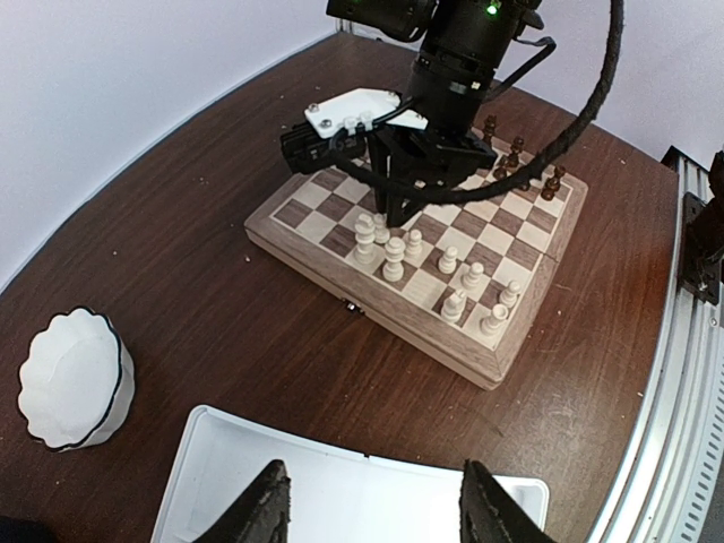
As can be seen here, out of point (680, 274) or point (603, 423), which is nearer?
point (603, 423)

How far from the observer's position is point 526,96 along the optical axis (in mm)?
549

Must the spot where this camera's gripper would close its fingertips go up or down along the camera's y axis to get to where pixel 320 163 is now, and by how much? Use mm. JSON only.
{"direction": "up", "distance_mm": 131}

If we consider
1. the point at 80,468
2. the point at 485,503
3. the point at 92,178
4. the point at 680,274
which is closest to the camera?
the point at 485,503

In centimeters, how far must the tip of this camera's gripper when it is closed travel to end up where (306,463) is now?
20.8

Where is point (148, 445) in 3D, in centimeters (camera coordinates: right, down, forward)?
(-19.7, 14.3, 27.7)

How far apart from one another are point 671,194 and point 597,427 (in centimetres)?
39.8

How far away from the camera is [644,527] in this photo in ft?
0.756

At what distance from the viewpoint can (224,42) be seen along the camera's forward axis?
51.5cm

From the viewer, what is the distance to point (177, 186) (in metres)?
0.438

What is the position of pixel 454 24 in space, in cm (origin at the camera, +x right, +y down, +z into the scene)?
(5.3, -16.6, 20.2)

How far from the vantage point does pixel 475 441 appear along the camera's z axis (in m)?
0.285

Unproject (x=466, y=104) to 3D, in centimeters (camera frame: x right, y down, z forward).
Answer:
(6.5, -12.3, 23.9)

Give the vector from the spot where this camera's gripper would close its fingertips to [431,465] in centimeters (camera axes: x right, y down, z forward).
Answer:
(4.6, 9.2, 18.4)

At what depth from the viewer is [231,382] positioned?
1.018 ft

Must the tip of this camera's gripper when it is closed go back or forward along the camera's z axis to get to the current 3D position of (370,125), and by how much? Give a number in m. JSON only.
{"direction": "forward", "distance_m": 0.133}

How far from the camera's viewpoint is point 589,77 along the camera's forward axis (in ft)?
1.643

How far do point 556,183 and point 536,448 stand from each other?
0.279m

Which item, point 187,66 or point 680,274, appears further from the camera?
point 187,66

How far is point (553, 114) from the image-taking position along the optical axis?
0.525 meters

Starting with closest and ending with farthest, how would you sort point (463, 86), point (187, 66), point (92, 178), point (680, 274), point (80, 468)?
point (463, 86) → point (80, 468) → point (680, 274) → point (92, 178) → point (187, 66)

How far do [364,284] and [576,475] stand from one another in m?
0.252

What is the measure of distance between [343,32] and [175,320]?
665mm

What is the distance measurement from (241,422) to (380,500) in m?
0.120

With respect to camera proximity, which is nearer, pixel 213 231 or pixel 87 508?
pixel 87 508

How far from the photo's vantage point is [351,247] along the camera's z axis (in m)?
0.356

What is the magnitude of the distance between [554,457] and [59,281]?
0.570 metres
